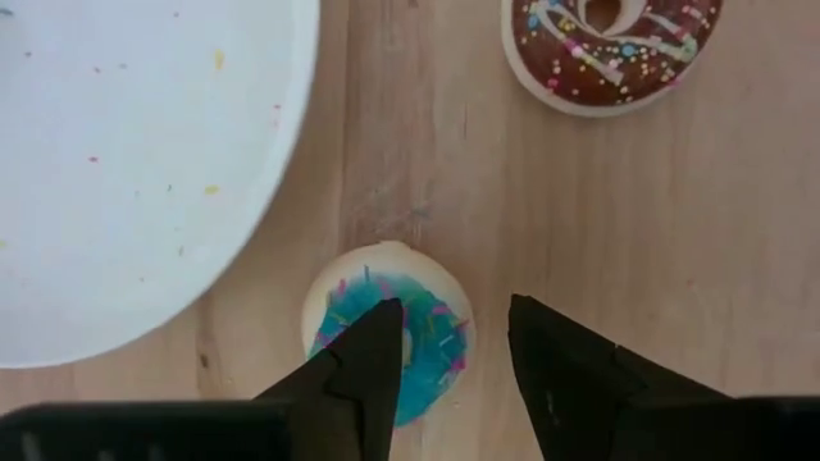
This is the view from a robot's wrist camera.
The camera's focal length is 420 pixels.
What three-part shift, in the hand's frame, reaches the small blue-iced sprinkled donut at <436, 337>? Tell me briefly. Should be 0.4 cm left, 0.9 cm down and 0.1 cm back.
